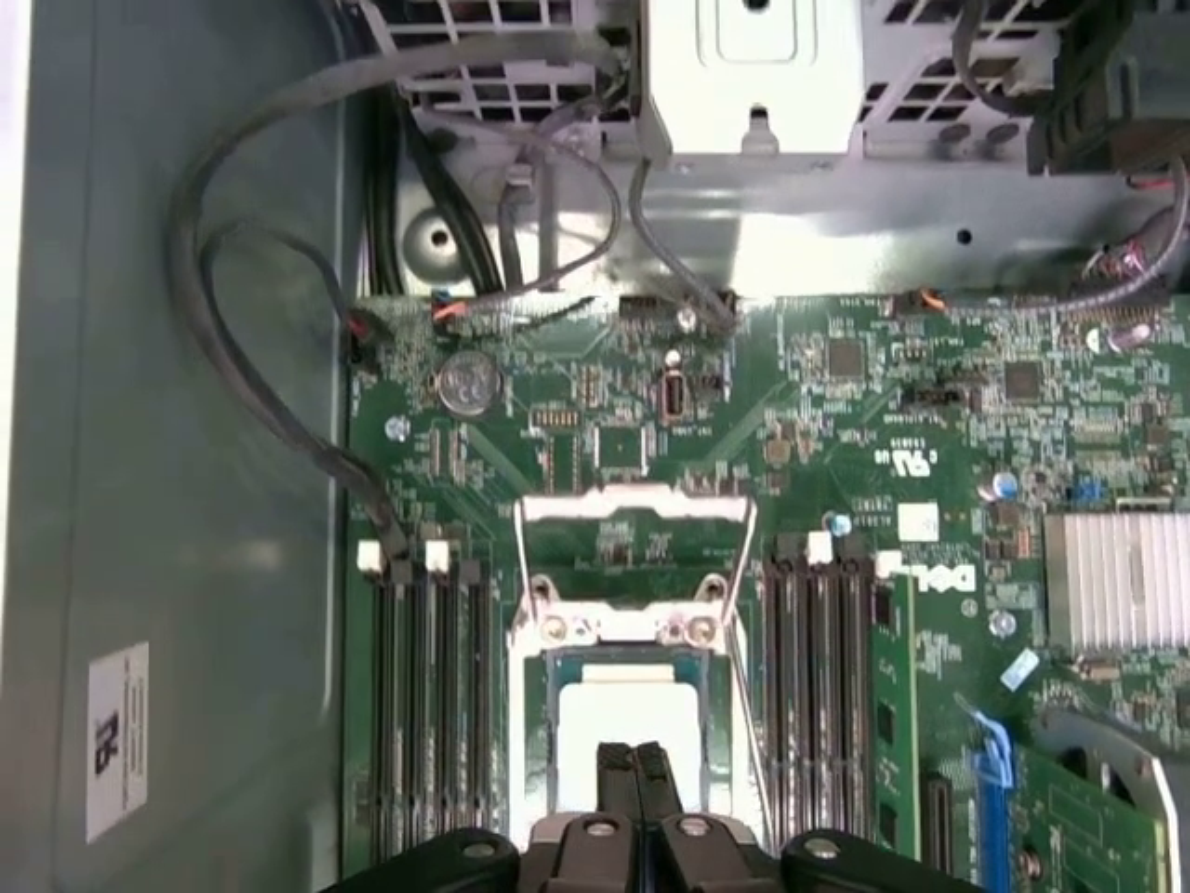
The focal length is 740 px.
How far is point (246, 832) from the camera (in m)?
0.176
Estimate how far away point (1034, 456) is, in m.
0.237
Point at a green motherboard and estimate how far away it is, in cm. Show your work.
Position in the image: (902, 438)
Opposite edges: (348, 583), (1049, 595)
Span in the image = √((1049 − 348)² + (595 − 583)²) = 701 px
Actual span ≈ 22.5 cm
Distance = focal length × actual span / span in the image = 740 × 22.5 / 701 = 23.8 cm
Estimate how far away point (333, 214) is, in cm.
23.4
